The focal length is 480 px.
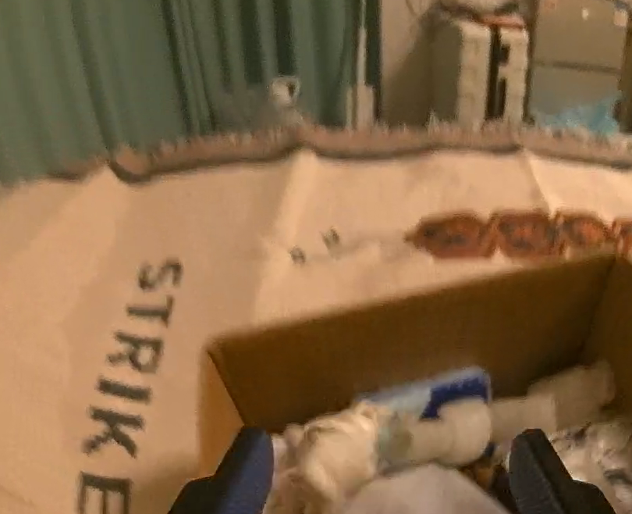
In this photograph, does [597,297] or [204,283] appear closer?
[597,297]

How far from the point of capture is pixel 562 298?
225 mm

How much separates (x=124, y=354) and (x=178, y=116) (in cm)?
191.8

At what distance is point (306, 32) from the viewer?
1.944m

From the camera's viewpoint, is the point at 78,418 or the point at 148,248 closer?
the point at 78,418

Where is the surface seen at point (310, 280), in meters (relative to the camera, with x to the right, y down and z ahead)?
(-0.005, 0.018, 0.369)

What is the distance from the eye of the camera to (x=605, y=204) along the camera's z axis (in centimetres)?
41.8

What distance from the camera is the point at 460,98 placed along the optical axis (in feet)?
5.322

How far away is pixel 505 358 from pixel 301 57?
1.998 m

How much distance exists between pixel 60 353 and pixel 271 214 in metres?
0.218

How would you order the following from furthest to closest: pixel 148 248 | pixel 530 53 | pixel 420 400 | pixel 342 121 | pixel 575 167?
pixel 342 121
pixel 530 53
pixel 575 167
pixel 148 248
pixel 420 400

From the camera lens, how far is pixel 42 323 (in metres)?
0.341

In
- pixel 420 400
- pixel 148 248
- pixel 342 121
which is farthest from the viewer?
pixel 342 121

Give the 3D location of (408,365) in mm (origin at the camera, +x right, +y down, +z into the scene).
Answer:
(45, 54, 231)

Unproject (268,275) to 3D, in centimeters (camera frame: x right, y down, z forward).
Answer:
(-3.8, 1.4, 37.6)

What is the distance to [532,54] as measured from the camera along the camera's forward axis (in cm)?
151.7

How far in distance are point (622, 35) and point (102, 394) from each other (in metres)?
1.974

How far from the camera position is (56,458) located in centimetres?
27.1

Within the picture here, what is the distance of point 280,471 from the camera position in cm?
20.3

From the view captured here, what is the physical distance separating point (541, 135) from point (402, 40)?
5.169 feet

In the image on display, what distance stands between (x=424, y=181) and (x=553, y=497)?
406 millimetres

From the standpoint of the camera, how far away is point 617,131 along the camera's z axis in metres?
1.342

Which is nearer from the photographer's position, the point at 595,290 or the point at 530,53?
the point at 595,290
